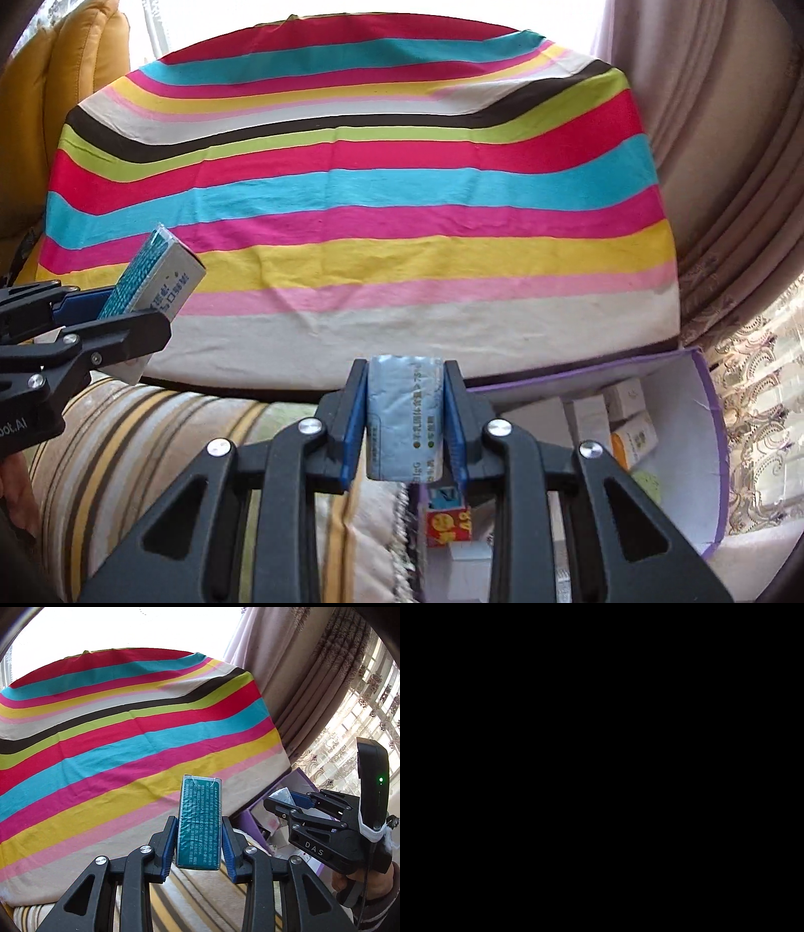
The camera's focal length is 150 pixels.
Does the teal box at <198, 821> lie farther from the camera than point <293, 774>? nope
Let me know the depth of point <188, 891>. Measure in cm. 13.2 cm
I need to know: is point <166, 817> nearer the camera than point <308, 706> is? yep
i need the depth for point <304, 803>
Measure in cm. 16.4 cm
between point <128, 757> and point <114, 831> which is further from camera point <128, 757>
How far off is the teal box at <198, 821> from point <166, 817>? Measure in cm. 12.5 cm
